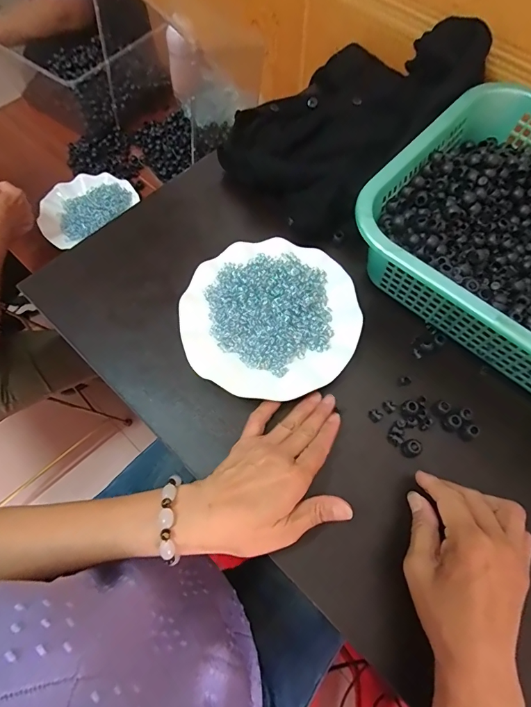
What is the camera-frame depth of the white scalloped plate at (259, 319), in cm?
41.1
